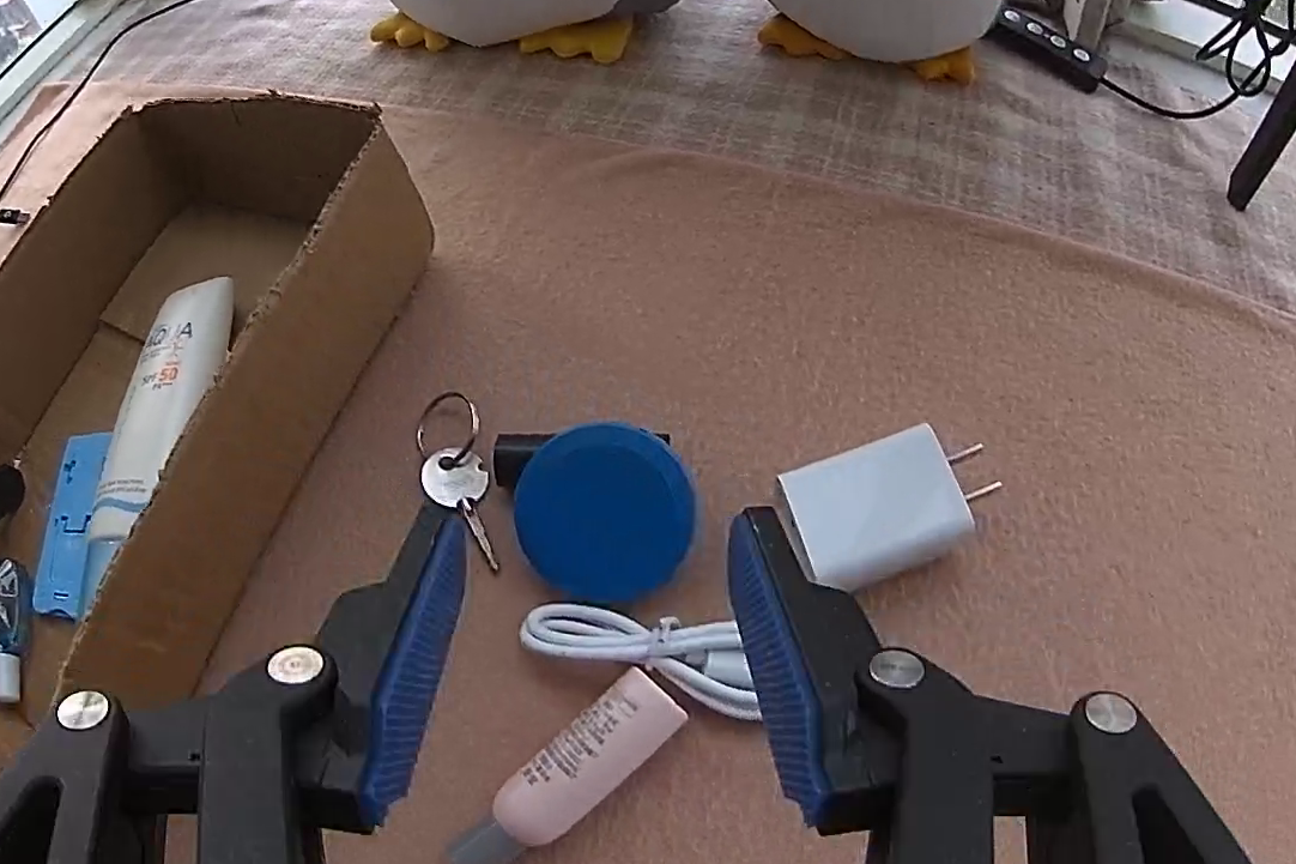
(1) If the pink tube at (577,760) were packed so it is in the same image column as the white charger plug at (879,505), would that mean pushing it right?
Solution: yes
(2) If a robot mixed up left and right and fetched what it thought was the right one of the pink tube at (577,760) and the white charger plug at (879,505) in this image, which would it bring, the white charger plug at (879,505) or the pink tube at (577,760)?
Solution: the pink tube
